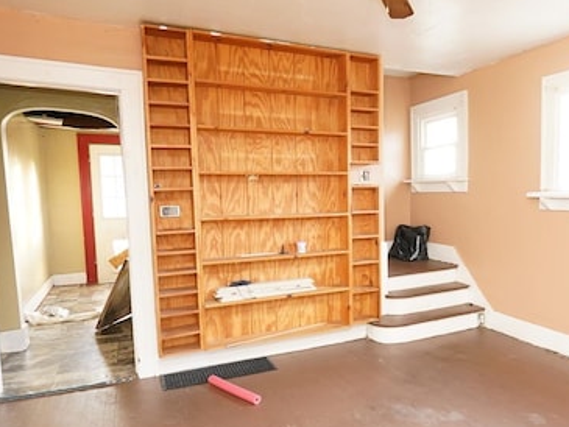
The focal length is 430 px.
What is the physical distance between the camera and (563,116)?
319 centimetres

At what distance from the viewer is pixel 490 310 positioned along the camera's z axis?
3.98 metres

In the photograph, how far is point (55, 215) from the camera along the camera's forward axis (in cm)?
738

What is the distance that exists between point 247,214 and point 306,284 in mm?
804

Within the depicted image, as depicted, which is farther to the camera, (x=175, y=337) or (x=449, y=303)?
(x=449, y=303)

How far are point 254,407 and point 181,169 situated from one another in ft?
5.89

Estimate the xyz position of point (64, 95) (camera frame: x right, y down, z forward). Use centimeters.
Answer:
(-192, -105, 446)

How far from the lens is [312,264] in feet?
13.2

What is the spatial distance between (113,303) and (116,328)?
10.1 inches

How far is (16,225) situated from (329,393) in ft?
13.6

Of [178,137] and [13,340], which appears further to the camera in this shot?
[13,340]

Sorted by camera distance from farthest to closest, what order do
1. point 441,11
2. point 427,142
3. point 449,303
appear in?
point 427,142 → point 449,303 → point 441,11

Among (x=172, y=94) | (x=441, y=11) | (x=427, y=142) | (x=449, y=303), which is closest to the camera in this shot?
(x=441, y=11)

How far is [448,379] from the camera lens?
295cm

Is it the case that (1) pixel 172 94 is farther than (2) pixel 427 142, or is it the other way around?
(2) pixel 427 142

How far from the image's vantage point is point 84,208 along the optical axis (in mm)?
7445

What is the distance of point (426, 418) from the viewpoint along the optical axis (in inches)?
96.9

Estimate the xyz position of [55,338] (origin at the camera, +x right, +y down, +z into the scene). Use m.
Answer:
(-2.14, 1.22, 4.64)

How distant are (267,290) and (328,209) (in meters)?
0.91

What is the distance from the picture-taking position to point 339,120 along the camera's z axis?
3.96m

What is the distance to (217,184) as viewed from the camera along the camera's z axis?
3.72 meters

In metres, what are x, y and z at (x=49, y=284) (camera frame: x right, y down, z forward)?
(-3.31, 1.05, 7.04)

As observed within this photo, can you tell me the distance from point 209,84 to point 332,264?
6.03ft
